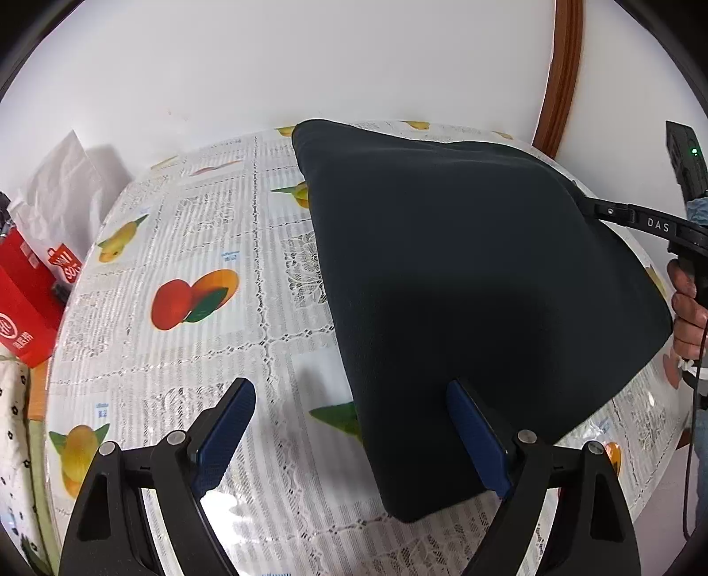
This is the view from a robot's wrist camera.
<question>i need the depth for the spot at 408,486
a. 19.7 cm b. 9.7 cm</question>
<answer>b</answer>
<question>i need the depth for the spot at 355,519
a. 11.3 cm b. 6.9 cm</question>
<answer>a</answer>
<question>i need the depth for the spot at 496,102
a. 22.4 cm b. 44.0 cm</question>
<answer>b</answer>
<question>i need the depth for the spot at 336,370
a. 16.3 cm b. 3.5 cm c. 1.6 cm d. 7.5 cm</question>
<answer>a</answer>
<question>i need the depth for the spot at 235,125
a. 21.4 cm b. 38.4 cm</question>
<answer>b</answer>
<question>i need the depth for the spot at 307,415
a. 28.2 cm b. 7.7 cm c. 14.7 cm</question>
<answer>c</answer>
